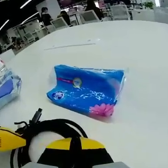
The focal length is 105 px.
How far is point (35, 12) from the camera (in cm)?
423.7
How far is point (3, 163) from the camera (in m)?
0.119
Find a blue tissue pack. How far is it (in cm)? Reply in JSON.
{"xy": [86, 90], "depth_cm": 17.6}
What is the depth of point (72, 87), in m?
0.191
